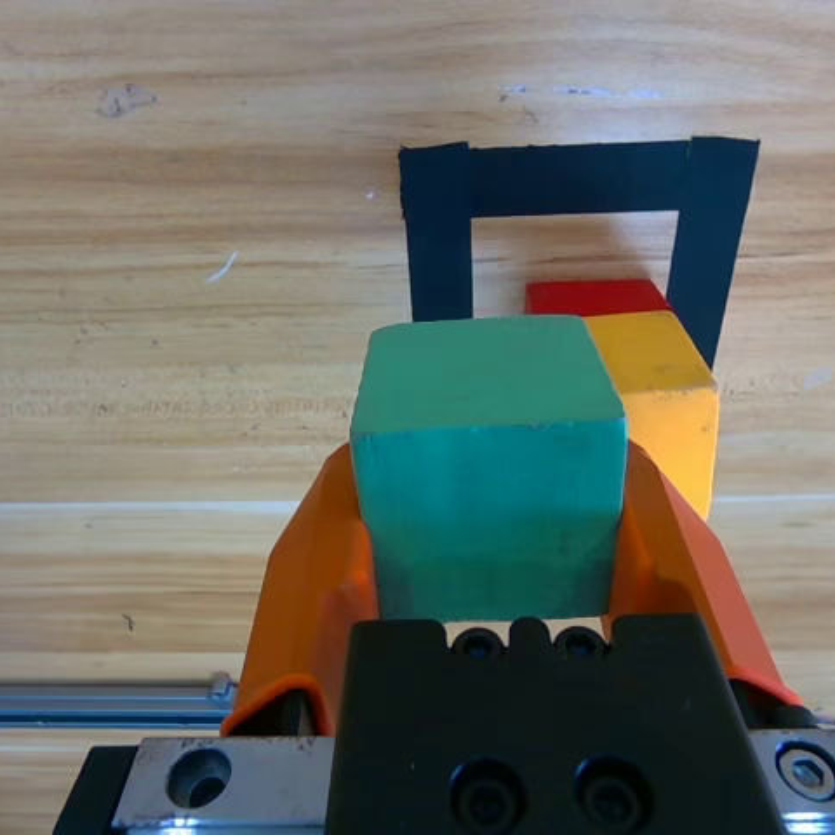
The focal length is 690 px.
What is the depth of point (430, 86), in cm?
18.7
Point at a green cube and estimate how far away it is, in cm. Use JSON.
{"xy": [486, 463], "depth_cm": 10.7}
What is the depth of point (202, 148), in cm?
19.7
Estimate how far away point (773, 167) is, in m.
0.196
